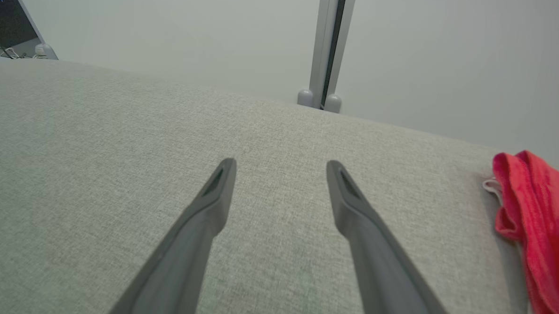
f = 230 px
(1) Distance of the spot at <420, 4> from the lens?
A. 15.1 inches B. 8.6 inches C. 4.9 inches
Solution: A. 15.1 inches
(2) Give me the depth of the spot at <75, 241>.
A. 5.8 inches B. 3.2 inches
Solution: A. 5.8 inches
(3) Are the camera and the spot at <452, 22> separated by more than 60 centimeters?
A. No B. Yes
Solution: A. No
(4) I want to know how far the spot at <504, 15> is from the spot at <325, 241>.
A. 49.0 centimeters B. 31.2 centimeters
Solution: A. 49.0 centimeters
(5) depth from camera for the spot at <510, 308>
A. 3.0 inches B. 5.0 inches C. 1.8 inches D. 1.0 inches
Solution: B. 5.0 inches
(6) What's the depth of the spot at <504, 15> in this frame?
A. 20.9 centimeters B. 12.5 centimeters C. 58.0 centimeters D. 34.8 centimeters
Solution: D. 34.8 centimeters
